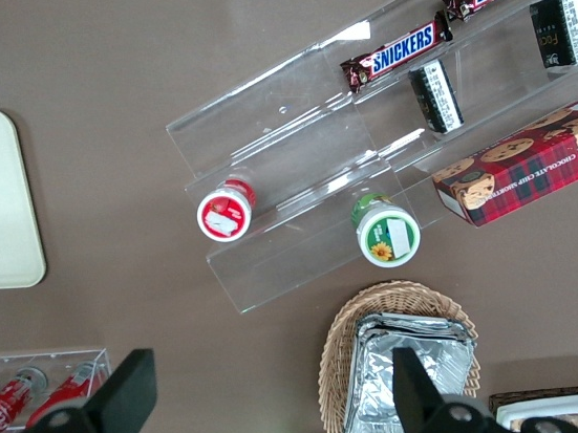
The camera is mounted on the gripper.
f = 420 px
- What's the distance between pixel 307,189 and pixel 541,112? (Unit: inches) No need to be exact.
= 13
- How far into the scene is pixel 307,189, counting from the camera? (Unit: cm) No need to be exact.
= 57
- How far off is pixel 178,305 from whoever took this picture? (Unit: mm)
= 629
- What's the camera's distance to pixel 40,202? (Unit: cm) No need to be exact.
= 59
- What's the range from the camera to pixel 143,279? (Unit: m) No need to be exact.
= 0.62
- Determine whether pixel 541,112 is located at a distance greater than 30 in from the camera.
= no
